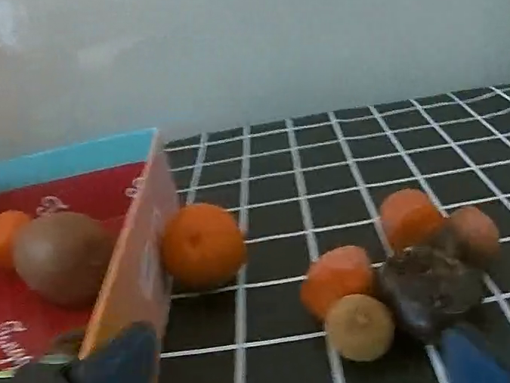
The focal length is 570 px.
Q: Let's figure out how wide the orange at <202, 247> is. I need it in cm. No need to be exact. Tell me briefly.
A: It measures about 4 cm.
